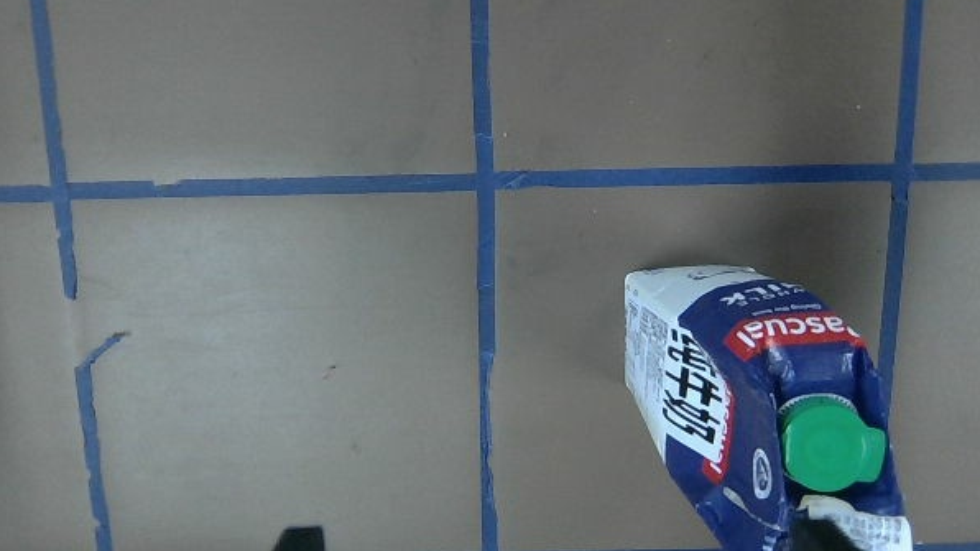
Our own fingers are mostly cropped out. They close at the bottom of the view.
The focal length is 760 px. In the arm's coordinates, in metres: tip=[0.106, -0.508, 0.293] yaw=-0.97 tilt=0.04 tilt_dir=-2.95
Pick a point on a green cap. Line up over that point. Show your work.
Green cap: pixel (831, 448)
Going straight down, the gripper lands at: (526, 297)
Gap right in the picture ≈ 0.102 m
Gap up in the picture ≈ -0.020 m
Picture right, in the arm's axes = (cos(yaw), sin(yaw)) = (cos(-0.97), sin(-0.97)) = (0.565, -0.825)
Picture up, in the arm's axes = (-sin(yaw), cos(yaw)) = (0.825, 0.565)
Move = gap right × picture right + gap up × picture up = 0.102 × (0.565, -0.825) + (-0.020) × (0.825, 0.565) = (0.041, -0.095) m
Goal = tip + move = (0.106, -0.508) + (0.041, -0.095) = (0.147, -0.603) m
Length of the move = √(0.041² + (-0.095)²) = 0.103 m
Lined up before moving (within 0.02 m)? 0.103 ≥ 0.02, so no
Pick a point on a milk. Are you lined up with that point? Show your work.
Milk: pixel (748, 402)
Going straight down, the gripper lands at: (526, 297)
Gap right in the picture ≈ 0.079 m
Gap up in the picture ≈ -0.009 m
Picture right, in the arm's axes = (cos(yaw), sin(yaw)) = (cos(-0.97), sin(-0.97)) = (0.565, -0.825)
Picture up, in the arm's axes = (-sin(yaw), cos(yaw)) = (0.825, 0.565)
Move = gap right × picture right + gap up × picture up = 0.079 × (0.565, -0.825) + (-0.009) × (0.825, 0.565) = (0.037, -0.070) m
Goal = tip + move = (0.106, -0.508) + (0.037, -0.070) = (0.143, -0.578) m
Length of the move = √(0.037² + (-0.070)²) = 0.079 m
Lined up (within 0.02 m)? 0.079 ≥ 0.02, so no
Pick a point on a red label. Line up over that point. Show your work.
Red label: pixel (790, 333)
Going straight down, the gripper lands at: (526, 297)
Gap right in the picture ≈ 0.096 m
Gap up in the picture ≈ 0.016 m (as if seen from straight overhead; perspective puts the point's pixel below the landing spot)
Picture right, in the arm's axes = (cos(yaw), sin(yaw)) = (cos(-0.97), sin(-0.97)) = (0.565, -0.825)
Picture up, in the arm's axes = (-sin(yaw), cos(yaw)) = (0.825, 0.565)
Move = gap right × picture right + gap up × picture up = 0.096 × (0.565, -0.825) + 0.016 × (0.825, 0.565) = (0.067, -0.070) m
Goal = tip + move = (0.106, -0.508) + (0.067, -0.070) = (0.173, -0.578) m
Length of the move = √(0.067² + (-0.070)²) = 0.097 m
Lined up before moving (within 0.02 m)? 0.097 ≥ 0.02, so no
